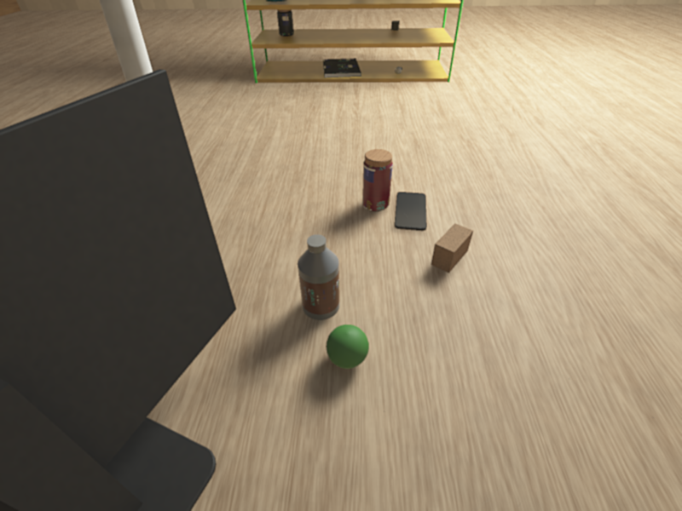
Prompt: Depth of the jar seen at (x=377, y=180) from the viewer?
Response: Maybe 85.2 cm.

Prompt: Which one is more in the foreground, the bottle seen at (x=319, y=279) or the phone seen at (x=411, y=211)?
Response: The bottle sits closer.

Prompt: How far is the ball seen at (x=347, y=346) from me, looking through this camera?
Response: Depth: 55.5 cm.

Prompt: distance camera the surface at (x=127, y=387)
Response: Maybe 41.8 cm.

